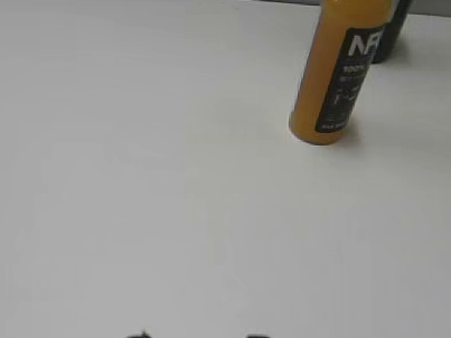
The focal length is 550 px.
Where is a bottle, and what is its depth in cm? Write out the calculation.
Position in the image: (356, 3)
Edges: (311, 50), (368, 66)
Span in pixels = sqrt((368 - 311)^2 + (66 - 50)^2) = 59 px
Real span: about 4.5 cm
Depth = focal length * real span / span in pixels = 550 * 4.5 / 59 = 41.9 cm
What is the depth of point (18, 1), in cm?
62.4
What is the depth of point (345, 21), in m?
0.395
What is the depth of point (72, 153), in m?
0.468
